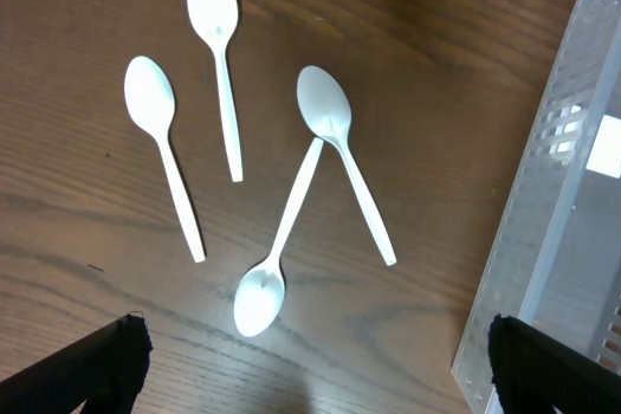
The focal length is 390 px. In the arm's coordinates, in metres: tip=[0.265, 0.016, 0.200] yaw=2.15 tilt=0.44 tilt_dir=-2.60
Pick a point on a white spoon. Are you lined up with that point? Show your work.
White spoon: pixel (324, 104)
Spot straight below the gripper: (308, 239)
Error right in the picture ≈ 0.011 m
Error up in the picture ≈ 0.105 m
Picture right, in the arm's axes = (cos(yaw), sin(yaw)) = (cos(2.15), sin(2.15)) = (-0.547, 0.837)
Picture up, in the arm's axes = (-sin(yaw), cos(yaw)) = (-0.837, -0.547)
Move = error right × picture right + error up × picture up = 0.011 × (-0.547, 0.837) + 0.105 × (-0.837, -0.547) = (-0.094, -0.048) m
Goal = tip + move = (0.265, 0.016) + (-0.094, -0.048) = (0.171, -0.032) m
Length of the move = √((-0.094)² + (-0.048)²) = 0.106 m
Lined up (within 0.02 m)? 0.106 ≥ 0.02, so no
